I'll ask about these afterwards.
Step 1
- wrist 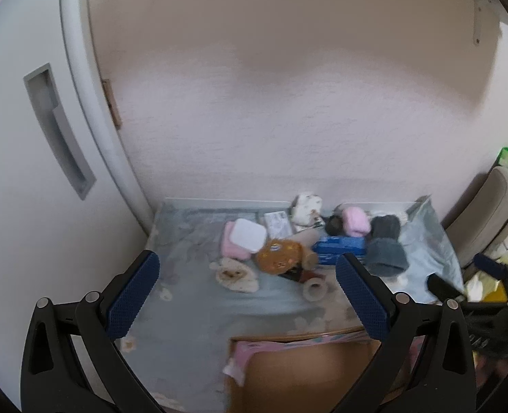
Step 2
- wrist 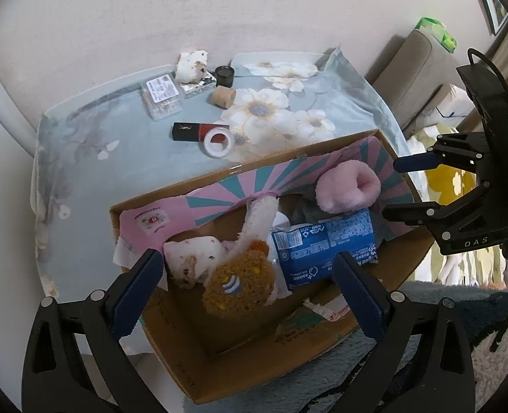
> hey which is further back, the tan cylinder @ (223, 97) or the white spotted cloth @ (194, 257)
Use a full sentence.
Between the tan cylinder @ (223, 97) and the white spotted cloth @ (194, 257), the more distant from the lens is the tan cylinder.
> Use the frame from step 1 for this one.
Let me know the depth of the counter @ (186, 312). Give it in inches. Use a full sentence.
The z-distance from the camera to the counter @ (186, 312) is 13.2 inches.
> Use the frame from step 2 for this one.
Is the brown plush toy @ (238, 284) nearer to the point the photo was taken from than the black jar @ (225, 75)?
Yes
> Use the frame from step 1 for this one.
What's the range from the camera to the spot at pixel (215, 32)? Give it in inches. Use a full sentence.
The distance between the lens and the spot at pixel (215, 32) is 7.9 inches.
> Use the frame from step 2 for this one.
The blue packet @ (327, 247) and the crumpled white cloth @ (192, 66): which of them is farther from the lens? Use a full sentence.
Depth comparison of the blue packet @ (327, 247) and the crumpled white cloth @ (192, 66): the farther is the crumpled white cloth.
